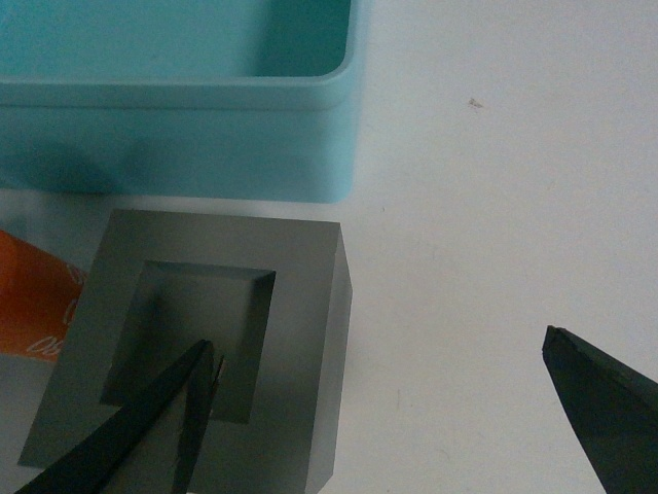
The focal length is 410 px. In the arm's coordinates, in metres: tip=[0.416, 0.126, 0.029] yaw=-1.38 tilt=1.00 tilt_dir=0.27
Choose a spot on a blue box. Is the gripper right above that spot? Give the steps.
Blue box: pixel (227, 98)
Going straight down, the gripper lands at: (369, 402)
Offset right in the image ~ -0.049 m
Offset up in the image ~ 0.098 m
Image right, in the arm's axes = (cos(yaw), sin(yaw)) = (cos(-1.38), sin(-1.38)) = (0.190, -0.982)
Image up, in the arm's axes = (-sin(yaw), cos(yaw)) = (0.982, 0.190)
Move = offset right * image right + offset up * image up = -0.049 * (0.190, -0.982) + 0.098 * (0.982, 0.190) = (0.087, 0.067) m
Goal = tip + move = (0.416, 0.126) + (0.087, 0.067) = (0.503, 0.193) m
Length of the move = sqrt(0.087**2 + 0.067**2) = 0.110 m
Lined up (within 0.02 m)? 0.110 >= 0.02, so no
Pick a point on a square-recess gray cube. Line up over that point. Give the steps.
Square-recess gray cube: pixel (259, 287)
Going straight down, the gripper lands at: (369, 402)
Offset right in the image ~ -0.039 m
Offset up in the image ~ 0.032 m
Image right, in the arm's axes = (cos(yaw), sin(yaw)) = (cos(-1.38), sin(-1.38)) = (0.190, -0.982)
Image up, in the arm's axes = (-sin(yaw), cos(yaw)) = (0.982, 0.190)
Move = offset right * image right + offset up * image up = -0.039 * (0.190, -0.982) + 0.032 * (0.982, 0.190) = (0.024, 0.044) m
Goal = tip + move = (0.416, 0.126) + (0.024, 0.044) = (0.440, 0.170) m
Length of the move = sqrt(0.024**2 + 0.044**2) = 0.050 m
Already lined up (within 0.02 m)? 0.050 >= 0.02, so no
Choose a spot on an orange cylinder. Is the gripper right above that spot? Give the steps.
Orange cylinder: pixel (39, 285)
Going straight down, the gripper lands at: (369, 402)
Offset right in the image ~ -0.131 m
Offset up in the image ~ 0.035 m
Image right, in the arm's axes = (cos(yaw), sin(yaw)) = (cos(-1.38), sin(-1.38)) = (0.190, -0.982)
Image up, in the arm's axes = (-sin(yaw), cos(yaw)) = (0.982, 0.190)
Move = offset right * image right + offset up * image up = -0.131 * (0.190, -0.982) + 0.035 * (0.982, 0.190) = (0.009, 0.135) m
Goal = tip + move = (0.416, 0.126) + (0.009, 0.135) = (0.425, 0.261) m
Length of the move = sqrt(0.009**2 + 0.135**2) = 0.135 m
Lined up (within 0.02 m)? 0.135 >= 0.02, so no
